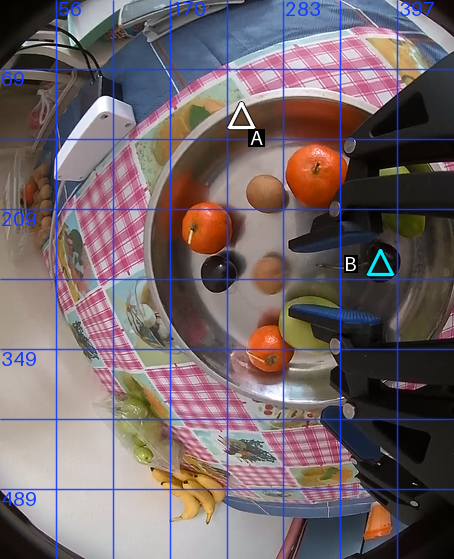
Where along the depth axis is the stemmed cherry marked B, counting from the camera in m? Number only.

0.114

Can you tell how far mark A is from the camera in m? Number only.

0.104

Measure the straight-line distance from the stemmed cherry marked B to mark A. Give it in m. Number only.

0.127

